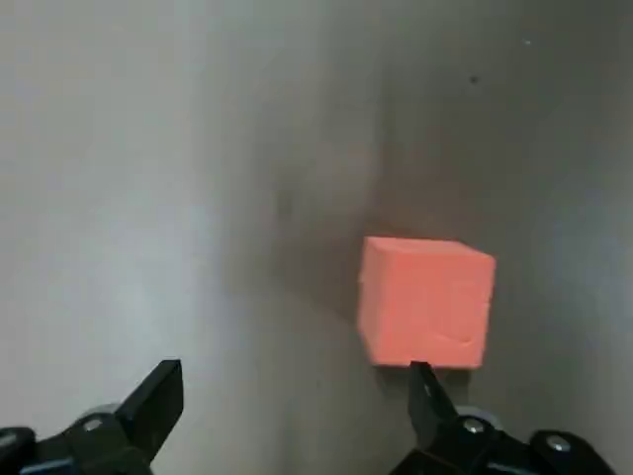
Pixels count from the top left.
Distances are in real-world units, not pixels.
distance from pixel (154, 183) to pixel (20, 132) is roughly 8.6 cm
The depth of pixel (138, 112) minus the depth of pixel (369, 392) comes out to -3.6 cm.
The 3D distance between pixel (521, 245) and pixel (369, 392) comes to 14.6 cm.
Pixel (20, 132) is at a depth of 23.5 cm.
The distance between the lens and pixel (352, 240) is 25.4 cm.
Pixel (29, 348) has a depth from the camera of 25.7 cm.
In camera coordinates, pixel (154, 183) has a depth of 24.3 cm.
